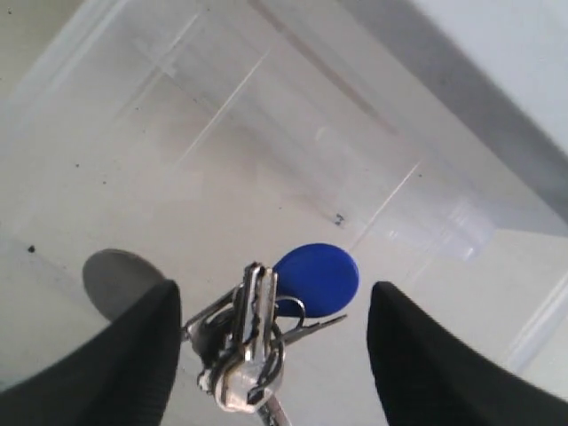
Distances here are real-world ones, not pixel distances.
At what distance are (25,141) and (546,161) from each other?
0.923ft

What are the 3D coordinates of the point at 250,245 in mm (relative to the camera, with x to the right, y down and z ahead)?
(-22, 36, 304)

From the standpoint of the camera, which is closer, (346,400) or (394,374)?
(394,374)

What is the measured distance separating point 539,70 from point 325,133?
223mm

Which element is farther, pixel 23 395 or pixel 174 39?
pixel 174 39

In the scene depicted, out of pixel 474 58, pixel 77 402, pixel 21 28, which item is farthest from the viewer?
pixel 21 28

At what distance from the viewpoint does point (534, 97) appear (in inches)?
3.42

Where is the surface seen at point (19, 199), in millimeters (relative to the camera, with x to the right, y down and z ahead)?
(-162, 3, 273)

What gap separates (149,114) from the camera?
0.289 m

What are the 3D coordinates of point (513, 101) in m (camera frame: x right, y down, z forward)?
(0.045, -0.018, 0.086)

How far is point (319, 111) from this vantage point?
307 mm

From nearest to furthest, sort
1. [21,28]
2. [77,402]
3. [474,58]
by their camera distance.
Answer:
[77,402] → [474,58] → [21,28]

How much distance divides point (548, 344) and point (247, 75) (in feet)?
1.039

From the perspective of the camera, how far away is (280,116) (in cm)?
30.6

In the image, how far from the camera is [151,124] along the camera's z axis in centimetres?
28.9

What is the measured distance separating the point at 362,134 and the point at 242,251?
0.385 feet

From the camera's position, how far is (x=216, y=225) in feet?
0.980

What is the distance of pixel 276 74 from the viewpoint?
30.3 centimetres

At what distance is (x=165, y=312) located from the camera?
9.9cm

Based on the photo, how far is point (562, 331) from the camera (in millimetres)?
358

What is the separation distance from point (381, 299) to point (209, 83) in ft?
0.740

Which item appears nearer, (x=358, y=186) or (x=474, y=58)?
(x=474, y=58)

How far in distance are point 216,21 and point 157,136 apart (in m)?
0.086
